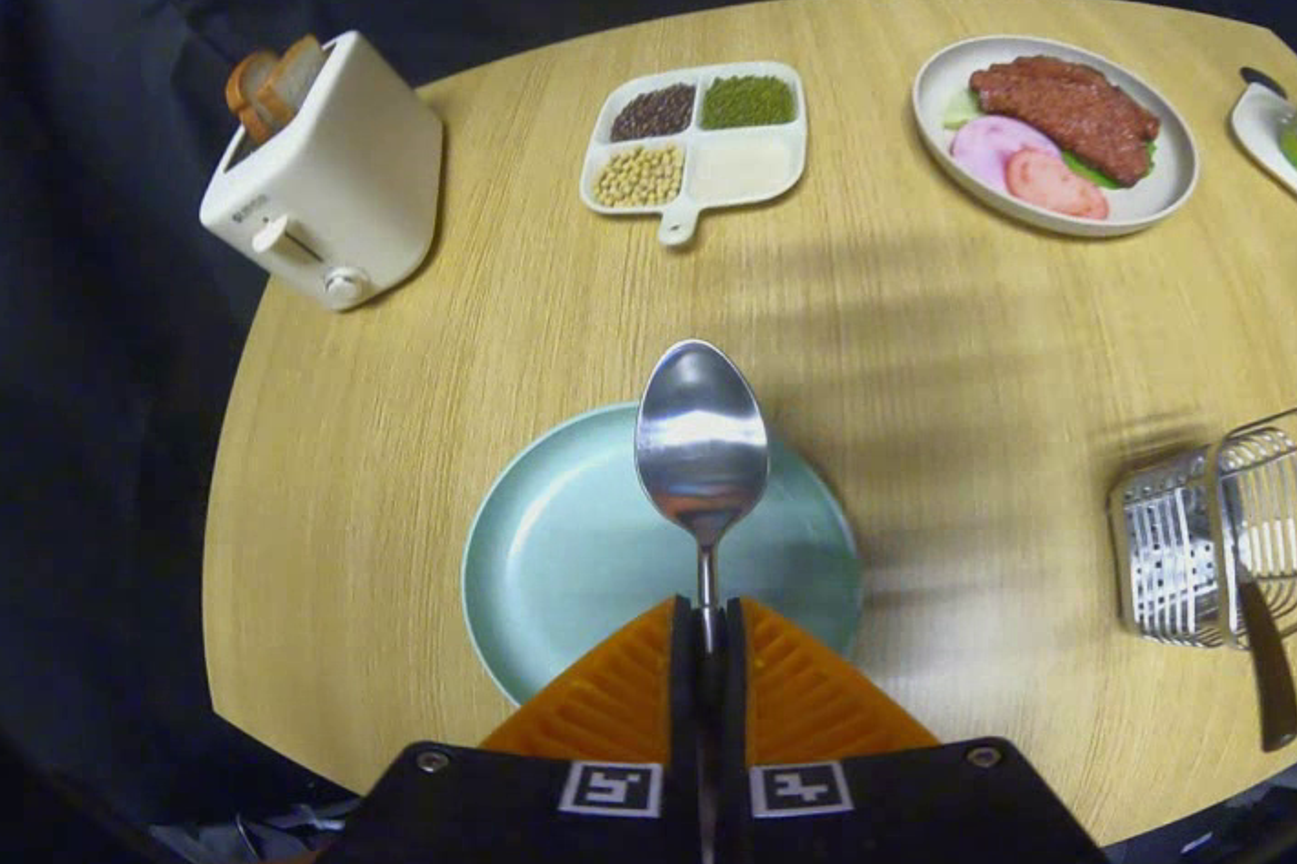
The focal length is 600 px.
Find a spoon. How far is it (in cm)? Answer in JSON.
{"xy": [700, 437], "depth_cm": 16.1}
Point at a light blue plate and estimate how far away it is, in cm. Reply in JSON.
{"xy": [578, 556], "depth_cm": 30.7}
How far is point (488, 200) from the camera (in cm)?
47.4
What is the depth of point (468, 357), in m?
0.399
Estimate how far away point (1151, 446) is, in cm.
25.6
